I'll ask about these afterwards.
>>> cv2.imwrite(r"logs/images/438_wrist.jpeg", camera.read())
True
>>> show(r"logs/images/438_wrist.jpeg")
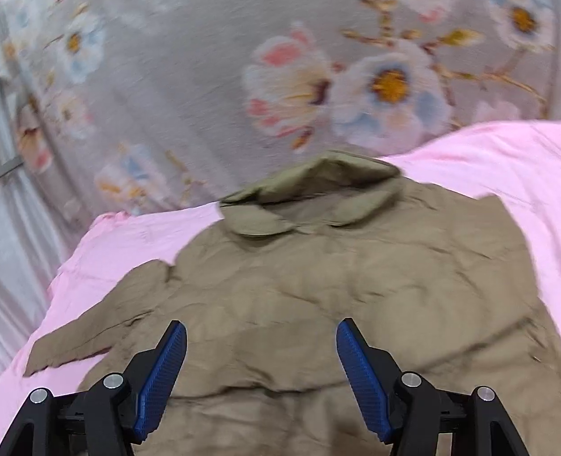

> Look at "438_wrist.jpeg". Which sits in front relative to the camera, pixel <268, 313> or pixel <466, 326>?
Pixel <466, 326>
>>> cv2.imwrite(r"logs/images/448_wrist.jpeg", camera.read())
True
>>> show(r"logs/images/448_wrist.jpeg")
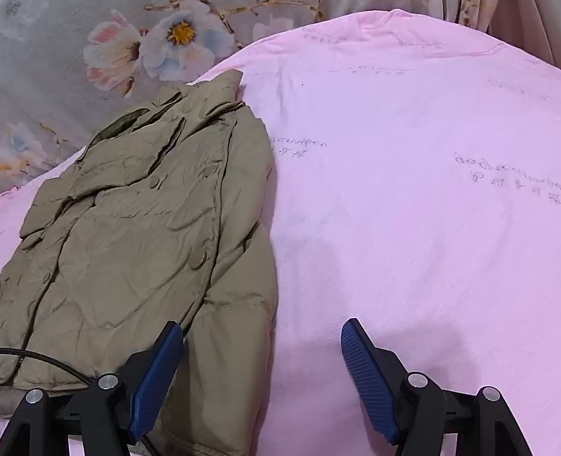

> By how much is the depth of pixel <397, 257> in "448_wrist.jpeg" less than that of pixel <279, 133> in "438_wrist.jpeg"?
15.4 in
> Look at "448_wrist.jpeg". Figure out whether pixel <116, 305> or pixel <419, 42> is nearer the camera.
Pixel <116, 305>
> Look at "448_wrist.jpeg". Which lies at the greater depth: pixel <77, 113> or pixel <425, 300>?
Pixel <77, 113>
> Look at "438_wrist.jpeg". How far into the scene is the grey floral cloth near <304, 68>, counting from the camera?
16.6 in
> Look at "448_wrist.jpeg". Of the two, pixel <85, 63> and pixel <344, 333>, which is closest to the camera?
Pixel <344, 333>
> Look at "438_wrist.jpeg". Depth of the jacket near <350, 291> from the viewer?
10.4 in
